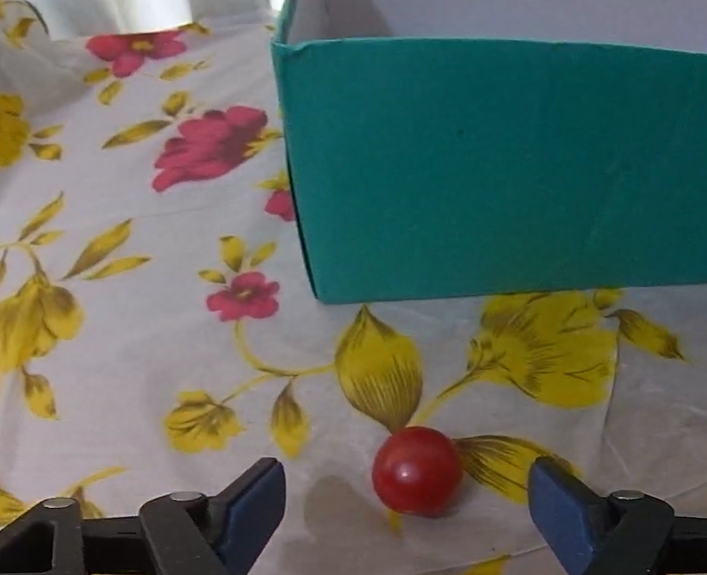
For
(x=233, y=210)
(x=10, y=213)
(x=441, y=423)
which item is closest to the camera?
(x=441, y=423)

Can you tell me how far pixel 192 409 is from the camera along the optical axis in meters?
0.202

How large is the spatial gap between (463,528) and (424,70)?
13.5 cm

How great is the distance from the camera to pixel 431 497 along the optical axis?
0.157 m

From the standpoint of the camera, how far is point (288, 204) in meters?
0.275

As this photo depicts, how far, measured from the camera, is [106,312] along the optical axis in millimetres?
240

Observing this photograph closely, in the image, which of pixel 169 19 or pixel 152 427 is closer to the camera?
pixel 152 427

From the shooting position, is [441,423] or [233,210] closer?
[441,423]

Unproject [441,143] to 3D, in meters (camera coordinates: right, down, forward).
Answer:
(0.026, -0.044, 0.173)

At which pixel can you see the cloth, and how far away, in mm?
(16, 282), 262 mm

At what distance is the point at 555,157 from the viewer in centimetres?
17.5

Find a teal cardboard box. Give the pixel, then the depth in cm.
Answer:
(596, 165), 17.6 cm

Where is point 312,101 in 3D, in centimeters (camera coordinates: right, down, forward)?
(-1.3, -5.5, 16.5)

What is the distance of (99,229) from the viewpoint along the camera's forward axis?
0.280 meters

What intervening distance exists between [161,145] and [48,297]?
0.123m

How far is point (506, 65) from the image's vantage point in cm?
15.2

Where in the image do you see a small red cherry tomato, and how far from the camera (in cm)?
[418, 483], 15.7 cm

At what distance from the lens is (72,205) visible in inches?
11.81

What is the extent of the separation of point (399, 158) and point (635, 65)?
7.9cm

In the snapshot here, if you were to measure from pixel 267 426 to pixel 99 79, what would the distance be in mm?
354
